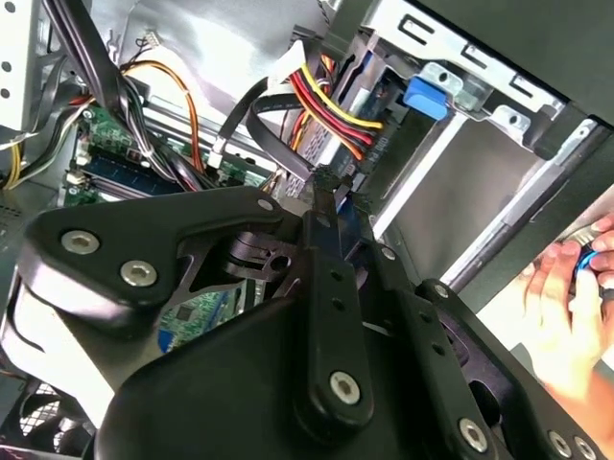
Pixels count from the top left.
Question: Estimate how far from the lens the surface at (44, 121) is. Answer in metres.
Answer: 0.215 m

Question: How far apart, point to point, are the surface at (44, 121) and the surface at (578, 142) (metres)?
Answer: 0.266 m

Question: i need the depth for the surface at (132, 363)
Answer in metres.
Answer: 0.065 m

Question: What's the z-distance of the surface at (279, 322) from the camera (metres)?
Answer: 0.080 m

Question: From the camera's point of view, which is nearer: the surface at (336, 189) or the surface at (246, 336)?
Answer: the surface at (246, 336)

